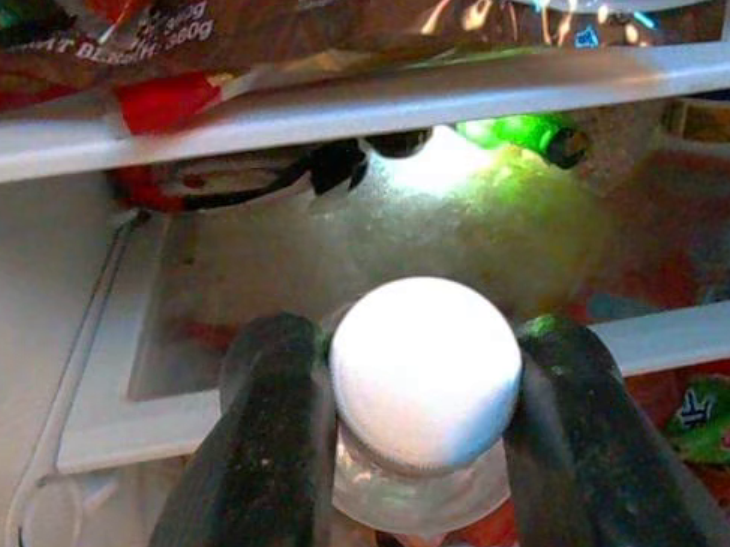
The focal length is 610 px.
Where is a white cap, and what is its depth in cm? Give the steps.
Pixel: (424, 354)
Endpoints: (425, 277), (425, 472)
Apparent span = 472 − 277 = 195 px
Real span ≈ 2.9 cm
Depth = focal length × real span ÷ apparent span = 610 × 2.9 ÷ 195 = 9.1 cm
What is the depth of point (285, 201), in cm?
49.5
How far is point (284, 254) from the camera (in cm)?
47.7
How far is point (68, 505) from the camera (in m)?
0.297
